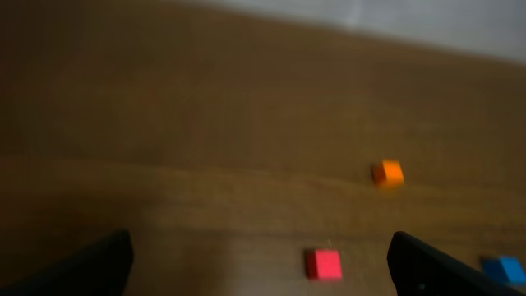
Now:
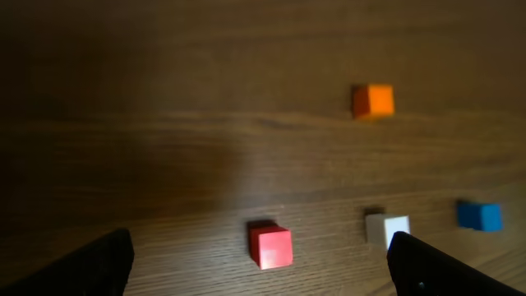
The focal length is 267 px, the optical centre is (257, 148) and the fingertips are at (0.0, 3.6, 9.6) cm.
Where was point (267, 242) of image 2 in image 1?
[322, 258]
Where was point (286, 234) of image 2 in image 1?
[336, 254]
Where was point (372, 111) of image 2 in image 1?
[388, 178]
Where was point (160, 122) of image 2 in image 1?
[235, 174]
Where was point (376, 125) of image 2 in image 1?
[393, 192]
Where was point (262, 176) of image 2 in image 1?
[312, 218]
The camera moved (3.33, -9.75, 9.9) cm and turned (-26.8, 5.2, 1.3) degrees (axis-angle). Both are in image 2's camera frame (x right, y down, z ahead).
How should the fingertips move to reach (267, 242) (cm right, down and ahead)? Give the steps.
In image 1: (322, 258)
Lens distortion: small
With the camera's turn undone = (322, 258) rotated by (26.8, -5.2, -1.3) degrees = (294, 126)
Disparity in y = 126 - 242 = -116 px
Pixels from centre = 126 - 148 = -22 px
Depth = (focal length * move down - pixels from centre * move ahead) / disparity = (267 * (-9.75) - (-22) * 9.9) / (-116) = (-2603.25 - (-217.8)) / (-116) = -2385.45 / (-116) = 20.6 cm
Right of the camera = (x - centre x) * depth / focal length = (267 - 257) * 20.6 / 267 = 0.8 cm
Down from the camera = (y - centre y) * depth / focal length = (242 - 148) * 20.6 / 267 = 7.3 cm
Offset = (right, down, depth) - fingertips = (0.8, 7.3, 20.6) - (0.0, 3.6, 9.6) = (0.8, 3.7, 11.0) cm
Is that point where the fingertips would close? no
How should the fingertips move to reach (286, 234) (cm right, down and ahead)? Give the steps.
In image 1: (336, 254)
Lens distortion: small
With the camera's turn undone = (336, 254) rotated by (26.8, -5.2, -1.3) degrees = (306, 122)
Disparity in y = 122 - 234 = -112 px
Pixels from centre = 122 - 148 = -26 px
Depth = (focal length * move down - pixels from centre * move ahead) / disparity = (267 * (-9.75) - (-26) * 9.9) / (-112) = (-2603.25 - (-257.4)) / (-112) = -2345.85 / (-112) = 20.9 cm
Right of the camera = (x - centre x) * depth / focal length = (286 - 257) * 20.9 / 267 = 2.3 cm
Down from the camera = (y - centre y) * depth / focal length = (234 - 148) * 20.9 / 267 = 6.7 cm
Offset = (right, down, depth) - fingertips = (2.3, 6.7, 20.9) - (0.0, 3.6, 9.6) = (2.3, 3.1, 11.3) cm
Is that point where the fingertips would close? no
